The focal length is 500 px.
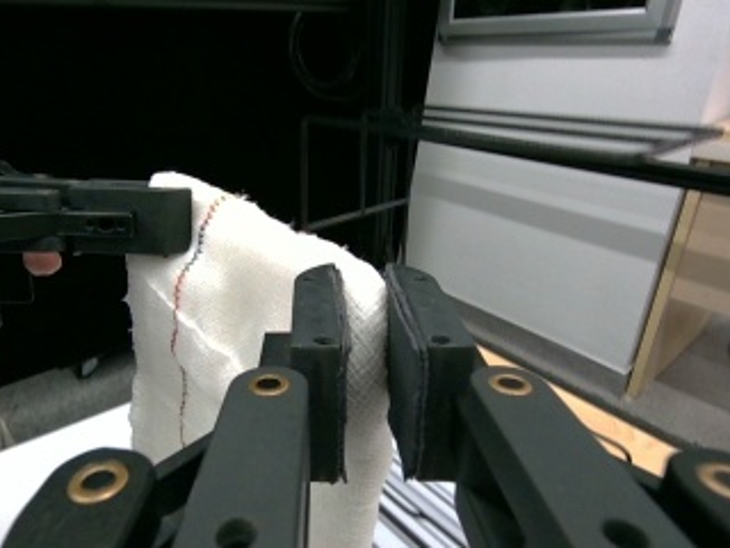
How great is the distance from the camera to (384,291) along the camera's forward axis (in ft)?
0.305

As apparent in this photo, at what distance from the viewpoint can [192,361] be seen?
164 mm

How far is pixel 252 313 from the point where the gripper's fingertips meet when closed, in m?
0.049

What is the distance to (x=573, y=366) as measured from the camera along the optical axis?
1525 millimetres

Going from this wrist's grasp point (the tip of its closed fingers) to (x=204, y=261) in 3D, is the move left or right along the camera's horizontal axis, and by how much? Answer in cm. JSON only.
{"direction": "left", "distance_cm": 5.3}

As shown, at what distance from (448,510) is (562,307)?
49.80 inches

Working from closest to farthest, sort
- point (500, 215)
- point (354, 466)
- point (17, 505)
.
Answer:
1. point (354, 466)
2. point (17, 505)
3. point (500, 215)

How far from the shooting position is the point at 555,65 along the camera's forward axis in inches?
52.28

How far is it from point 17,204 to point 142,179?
1174 mm

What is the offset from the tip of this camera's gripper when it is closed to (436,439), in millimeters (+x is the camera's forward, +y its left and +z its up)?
(-36, -13, -17)

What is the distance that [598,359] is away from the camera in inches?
58.32

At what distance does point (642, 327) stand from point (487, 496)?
1508 mm

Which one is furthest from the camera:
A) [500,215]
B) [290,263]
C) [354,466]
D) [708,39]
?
[500,215]

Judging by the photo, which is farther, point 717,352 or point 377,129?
point 717,352

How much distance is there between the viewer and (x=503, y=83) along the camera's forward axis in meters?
1.439

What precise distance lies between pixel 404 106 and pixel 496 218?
0.456m

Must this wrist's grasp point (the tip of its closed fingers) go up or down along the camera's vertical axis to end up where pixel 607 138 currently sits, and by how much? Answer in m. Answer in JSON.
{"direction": "up", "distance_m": 0.312}

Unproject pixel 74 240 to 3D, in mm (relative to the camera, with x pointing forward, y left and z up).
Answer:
(157, 98, 11)

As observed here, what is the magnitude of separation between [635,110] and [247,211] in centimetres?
131.0

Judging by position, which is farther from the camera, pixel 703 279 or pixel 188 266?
pixel 703 279

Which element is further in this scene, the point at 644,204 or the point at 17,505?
the point at 644,204

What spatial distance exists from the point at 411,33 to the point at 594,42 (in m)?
0.443

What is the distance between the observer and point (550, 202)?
4.769ft

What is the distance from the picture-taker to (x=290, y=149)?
1.463m

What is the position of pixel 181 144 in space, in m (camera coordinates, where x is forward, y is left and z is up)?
(1.240, 0.477, 0.334)

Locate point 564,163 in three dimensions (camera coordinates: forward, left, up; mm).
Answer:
(1083, -416, 233)

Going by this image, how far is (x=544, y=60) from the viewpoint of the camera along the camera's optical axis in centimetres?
134.2
